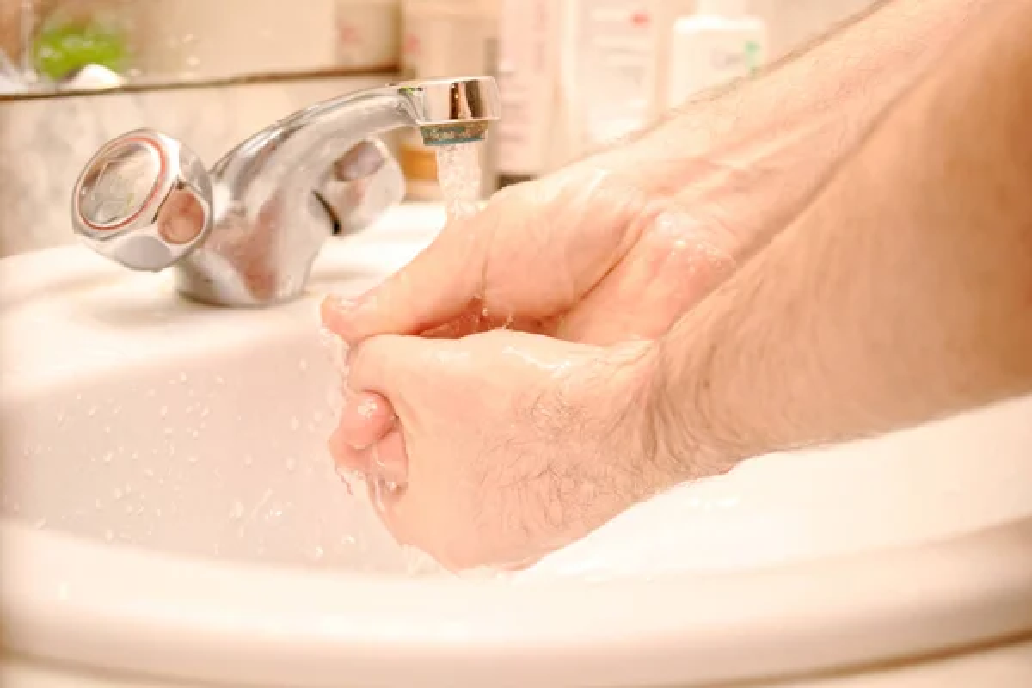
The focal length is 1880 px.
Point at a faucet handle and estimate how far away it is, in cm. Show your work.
Pixel: (143, 200)
Opposite edges: (73, 207), (210, 195)
Span in the image = √((210 − 73)² + (207 − 195)²) = 138 px
True span ≈ 5.2 cm
Distance from the camera = focal length × true span ÷ span in the image = 1880 × 5.2 ÷ 138 = 70.8 cm
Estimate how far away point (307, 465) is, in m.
0.77
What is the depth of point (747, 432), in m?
0.59
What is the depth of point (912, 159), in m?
0.53
